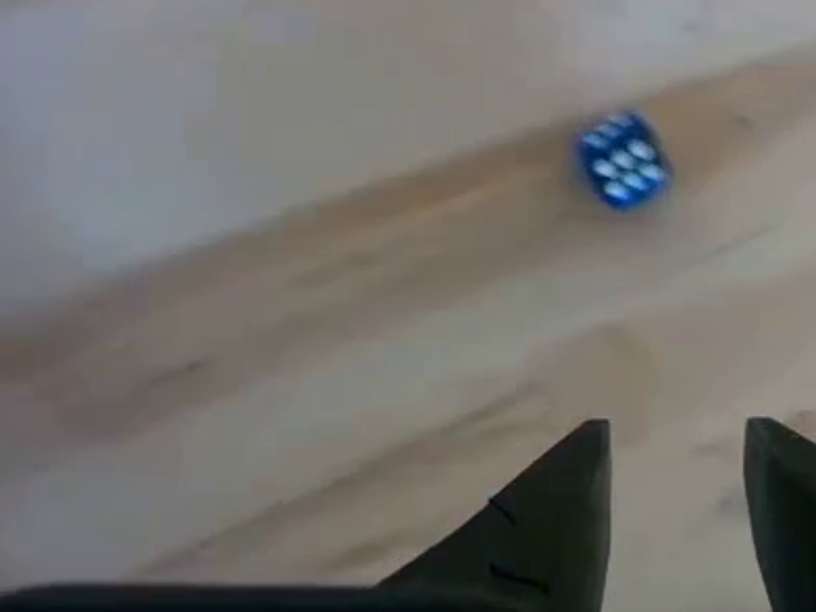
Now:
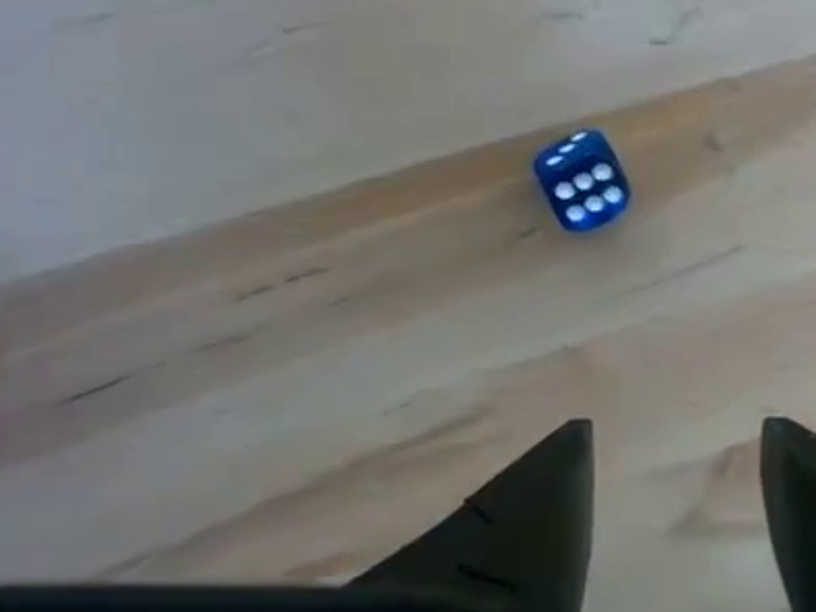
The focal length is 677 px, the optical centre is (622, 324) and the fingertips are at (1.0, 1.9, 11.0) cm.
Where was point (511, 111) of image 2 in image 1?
[546, 98]
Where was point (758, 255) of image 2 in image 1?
[793, 230]
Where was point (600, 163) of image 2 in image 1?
[639, 142]
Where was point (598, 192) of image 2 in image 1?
[638, 171]
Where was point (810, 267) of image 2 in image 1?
out of view
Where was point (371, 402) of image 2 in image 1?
[423, 383]
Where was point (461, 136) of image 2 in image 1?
[507, 121]
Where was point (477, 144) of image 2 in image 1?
[519, 128]
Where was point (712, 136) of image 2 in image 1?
[744, 114]
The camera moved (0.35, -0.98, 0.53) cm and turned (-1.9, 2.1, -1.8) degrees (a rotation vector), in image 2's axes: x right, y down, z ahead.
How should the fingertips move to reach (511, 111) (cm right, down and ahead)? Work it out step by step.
Same point in image 1: (546, 98)
Lens distortion: small
Without the rotation = (546, 98) rotated by (1.9, -2.1, 1.8) degrees = (527, 69)
Disparity in y = 69 - 111 = -42 px
Pixels from centre = 69 - 324 = -255 px
Depth = (focal length * move down - pixels from centre * move ahead) / disparity = (677 * (-0.98) - (-255) * 0.53) / (-42) = (-663.46 - (-135.15)) / (-42) = -528.31 / (-42) = 12.6 cm
Right of the camera = (x - centre x) * depth / focal length = (511 - 622) * 12.6 / 677 = -2.1 cm
Down from the camera = (y - centre y) * depth / focal length = (111 - 324) * 12.6 / 677 = -4.0 cm
Offset = (right, down, depth) - fingertips = (-2.1, -4.0, 12.6) - (1.0, 1.9, 11.0) = (-3.1, -5.9, 1.6) cm
Between the fingers? no
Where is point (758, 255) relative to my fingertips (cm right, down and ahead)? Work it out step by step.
Same point in image 1: (793, 230)
Lens distortion: small
Without the rotation = (793, 230) rotated by (1.9, -2.1, 1.8) degrees = (771, 213)
Disparity in y = 213 - 255 = -42 px
Pixels from centre = 213 - 324 = -111 px
Depth = (focal length * move down - pixels from centre * move ahead) / disparity = (677 * (-0.98) - (-111) * 0.53) / (-42) = (-663.46 - (-58.83)) / (-42) = -604.63 / (-42) = 14.4 cm
Right of the camera = (x - centre x) * depth / focal length = (758 - 622) * 14.4 / 677 = 2.9 cm
Down from the camera = (y - centre y) * depth / focal length = (255 - 324) * 14.4 / 677 = -1.5 cm
Offset = (right, down, depth) - fingertips = (2.9, -1.5, 14.4) - (1.0, 1.9, 11.0) = (1.9, -3.4, 3.4) cm
Between the fingers? no
